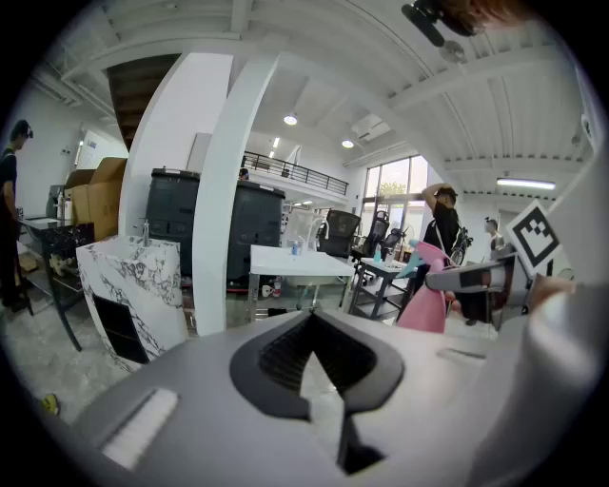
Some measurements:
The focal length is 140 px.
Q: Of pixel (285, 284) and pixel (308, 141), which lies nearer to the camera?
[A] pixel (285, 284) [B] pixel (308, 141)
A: [A]
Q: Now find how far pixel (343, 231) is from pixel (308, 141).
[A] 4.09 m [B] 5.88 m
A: [B]
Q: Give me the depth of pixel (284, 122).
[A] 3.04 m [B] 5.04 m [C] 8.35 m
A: [B]
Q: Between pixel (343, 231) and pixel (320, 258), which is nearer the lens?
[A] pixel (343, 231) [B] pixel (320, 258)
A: [B]
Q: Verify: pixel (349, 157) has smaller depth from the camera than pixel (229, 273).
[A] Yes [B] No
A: [B]
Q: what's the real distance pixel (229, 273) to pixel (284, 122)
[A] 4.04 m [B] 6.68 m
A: [B]
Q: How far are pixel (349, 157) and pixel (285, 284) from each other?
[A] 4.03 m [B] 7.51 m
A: [B]
